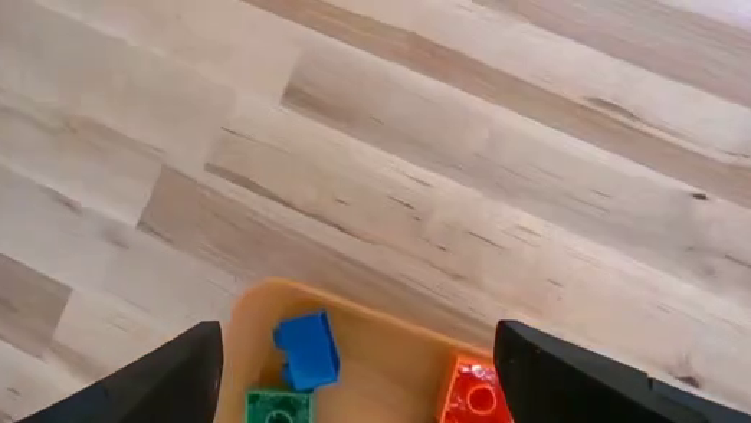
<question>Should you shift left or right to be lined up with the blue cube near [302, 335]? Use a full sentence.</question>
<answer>The lateral correction needed for the blue cube near [302, 335] is to the left.</answer>
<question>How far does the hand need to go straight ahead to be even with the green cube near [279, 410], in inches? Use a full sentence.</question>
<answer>Counting only the direction the gripper points, the green cube near [279, 410] is ahead of the jaw tips by 3.4 in.</answer>
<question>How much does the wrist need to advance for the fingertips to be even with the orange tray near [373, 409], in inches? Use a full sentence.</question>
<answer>Ignoring sideways offset, the orange tray near [373, 409] is ahead of the fingertips along the gripper's pointing direction by 4.0 in.</answer>
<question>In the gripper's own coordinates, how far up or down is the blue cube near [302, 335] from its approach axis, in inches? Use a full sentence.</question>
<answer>In the tool frame, the vertical correction needed to align with the blue cube near [302, 335] is 2.0 in down.</answer>
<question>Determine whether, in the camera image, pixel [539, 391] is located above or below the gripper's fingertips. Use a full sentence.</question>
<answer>Pixel [539, 391] appears below the gripper's fingertips in the camera image.</answer>
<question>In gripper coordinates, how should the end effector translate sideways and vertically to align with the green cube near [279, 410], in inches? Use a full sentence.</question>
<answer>The in-plane displacement from the gripper axis to the green cube near [279, 410] amounts to 1.2 in to the left and 3.5 in down.</answer>
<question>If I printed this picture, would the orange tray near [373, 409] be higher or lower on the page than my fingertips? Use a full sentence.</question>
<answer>The orange tray near [373, 409] is lower in the picture.</answer>
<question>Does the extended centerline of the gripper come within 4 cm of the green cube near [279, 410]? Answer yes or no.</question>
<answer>No.</answer>
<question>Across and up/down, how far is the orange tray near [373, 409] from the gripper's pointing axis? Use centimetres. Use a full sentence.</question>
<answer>The alignment correction needed for the orange tray near [373, 409] in the end effector's frame is 1.7 cm to the right and 10.0 cm down.</answer>
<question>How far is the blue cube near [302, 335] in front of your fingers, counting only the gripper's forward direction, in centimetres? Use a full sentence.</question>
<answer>Ignoring sideways offset, the blue cube near [302, 335] is ahead of the fingertips along the gripper's pointing direction by 9.0 cm.</answer>
